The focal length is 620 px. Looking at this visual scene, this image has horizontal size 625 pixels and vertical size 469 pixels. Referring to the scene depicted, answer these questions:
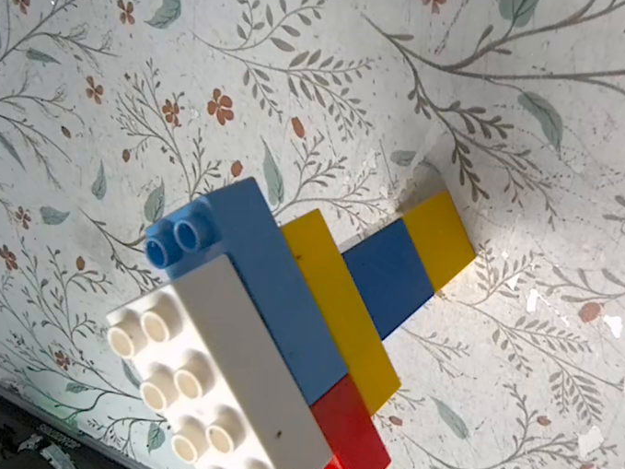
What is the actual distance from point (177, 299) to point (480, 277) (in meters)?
0.145

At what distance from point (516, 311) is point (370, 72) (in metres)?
0.117

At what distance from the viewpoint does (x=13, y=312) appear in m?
0.544

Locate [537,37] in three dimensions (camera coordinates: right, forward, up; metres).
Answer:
(0.084, 0.223, 0.070)

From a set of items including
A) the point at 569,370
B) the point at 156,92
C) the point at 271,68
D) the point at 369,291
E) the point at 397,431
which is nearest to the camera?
the point at 369,291

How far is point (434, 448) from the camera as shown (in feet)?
1.049

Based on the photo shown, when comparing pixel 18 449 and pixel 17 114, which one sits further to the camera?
pixel 18 449

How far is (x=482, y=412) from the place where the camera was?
292 millimetres

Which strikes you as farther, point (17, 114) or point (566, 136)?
point (17, 114)

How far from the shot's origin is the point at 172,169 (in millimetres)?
378

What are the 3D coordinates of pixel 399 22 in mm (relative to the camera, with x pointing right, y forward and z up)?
(37, 259, 81)

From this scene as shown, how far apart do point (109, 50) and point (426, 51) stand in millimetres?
193

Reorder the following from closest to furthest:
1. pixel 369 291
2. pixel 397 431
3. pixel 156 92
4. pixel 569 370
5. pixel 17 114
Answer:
1. pixel 369 291
2. pixel 569 370
3. pixel 397 431
4. pixel 156 92
5. pixel 17 114

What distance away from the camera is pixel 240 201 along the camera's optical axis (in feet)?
0.634

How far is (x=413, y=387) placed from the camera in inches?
12.45

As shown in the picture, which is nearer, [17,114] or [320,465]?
[320,465]

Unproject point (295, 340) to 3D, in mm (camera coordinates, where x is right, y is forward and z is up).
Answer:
(-3, 190, -29)

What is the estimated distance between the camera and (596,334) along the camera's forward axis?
241mm

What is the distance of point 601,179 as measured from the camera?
0.725 feet

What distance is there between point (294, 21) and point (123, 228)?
7.28 inches

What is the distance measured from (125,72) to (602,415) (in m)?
0.295

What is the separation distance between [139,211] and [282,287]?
0.769 feet

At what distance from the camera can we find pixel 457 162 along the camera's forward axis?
10.25 inches
